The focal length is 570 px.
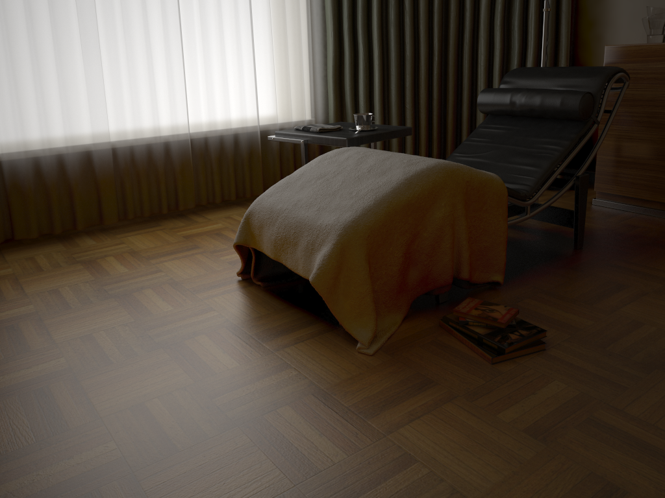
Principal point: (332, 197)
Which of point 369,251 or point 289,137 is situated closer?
point 369,251

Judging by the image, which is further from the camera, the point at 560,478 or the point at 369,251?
the point at 369,251

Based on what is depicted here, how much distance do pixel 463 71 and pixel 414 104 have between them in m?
0.38

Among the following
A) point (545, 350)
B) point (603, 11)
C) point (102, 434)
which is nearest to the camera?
point (102, 434)

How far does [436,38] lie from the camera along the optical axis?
143 inches

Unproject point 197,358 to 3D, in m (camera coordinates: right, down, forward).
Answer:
(-0.41, 0.49, 1.76)

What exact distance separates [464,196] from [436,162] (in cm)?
16

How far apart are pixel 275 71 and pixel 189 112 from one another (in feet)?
2.07

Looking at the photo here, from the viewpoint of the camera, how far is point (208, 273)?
245 cm

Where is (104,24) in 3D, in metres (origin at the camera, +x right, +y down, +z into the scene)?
(-1.18, -0.90, 2.98)

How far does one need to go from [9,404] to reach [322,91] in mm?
2764

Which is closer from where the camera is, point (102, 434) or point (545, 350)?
point (102, 434)

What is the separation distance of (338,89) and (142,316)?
221 centimetres

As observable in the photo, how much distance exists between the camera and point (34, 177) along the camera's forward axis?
2.90 meters

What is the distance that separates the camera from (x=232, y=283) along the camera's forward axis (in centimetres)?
234

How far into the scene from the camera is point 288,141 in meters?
2.89

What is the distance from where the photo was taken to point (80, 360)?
1.77 m

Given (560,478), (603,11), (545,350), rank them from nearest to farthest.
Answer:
1. (560,478)
2. (545,350)
3. (603,11)

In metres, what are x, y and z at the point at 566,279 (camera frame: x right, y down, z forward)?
(0.92, 0.32, 2.26)

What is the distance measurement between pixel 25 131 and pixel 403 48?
7.40 ft

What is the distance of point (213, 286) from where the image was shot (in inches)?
91.2

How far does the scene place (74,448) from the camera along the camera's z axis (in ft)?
4.47

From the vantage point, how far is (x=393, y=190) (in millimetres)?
1892
